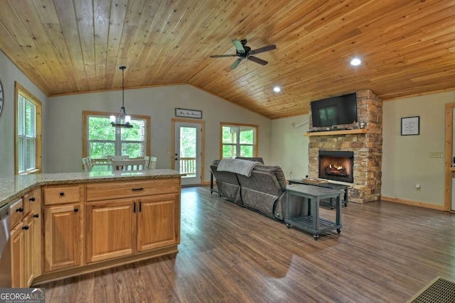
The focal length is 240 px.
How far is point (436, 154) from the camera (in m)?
4.848
